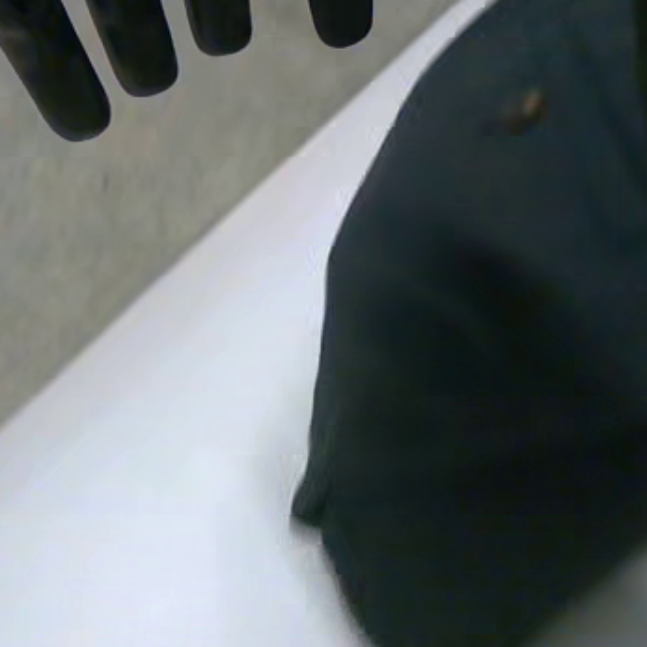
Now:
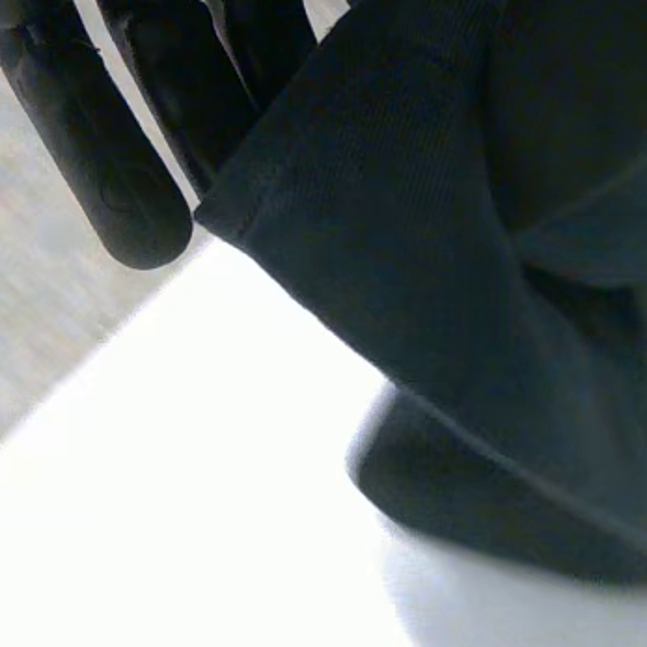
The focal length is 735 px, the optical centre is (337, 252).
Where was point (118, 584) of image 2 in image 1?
[113, 574]
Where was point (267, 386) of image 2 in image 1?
[253, 387]
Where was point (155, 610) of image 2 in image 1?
[155, 593]
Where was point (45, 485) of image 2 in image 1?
[24, 490]
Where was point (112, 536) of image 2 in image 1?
[102, 531]
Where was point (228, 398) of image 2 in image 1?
[214, 399]
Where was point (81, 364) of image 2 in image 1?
[52, 375]
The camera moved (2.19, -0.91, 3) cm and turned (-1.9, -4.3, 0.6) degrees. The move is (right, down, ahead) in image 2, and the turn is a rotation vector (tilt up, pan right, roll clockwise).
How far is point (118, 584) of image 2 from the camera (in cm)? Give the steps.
Same point in image 1: (113, 574)
Lens distortion: small
Corrected for the turn = (113, 574) rotated by (1.9, 4.3, -0.6) degrees = (178, 541)
Shift in x = 178 - 118 = 60 px
Pixels from centre = 178 - 337 = -159 px
Depth = (focal length · move right - pixels from centre · move ahead) / shift = (735 · 2.19 - (-159) · 3) / 60 = (1609.65 - (-477)) / 60 = 2086.65 / 60 = 34.8 cm
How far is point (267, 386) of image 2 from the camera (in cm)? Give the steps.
Same point in image 1: (253, 387)
Lens distortion: small
Corrected for the turn = (253, 387) rotated by (1.9, 4.3, -0.6) degrees = (310, 362)
Shift in x = 310 - 267 = 43 px
Pixels from centre = 310 - 337 = -27 px
Depth = (focal length · move right - pixels from centre · move ahead) / shift = (735 · 2.19 - (-27) · 3) / 43 = (1609.65 - (-81)) / 43 = 1690.65 / 43 = 39.3 cm
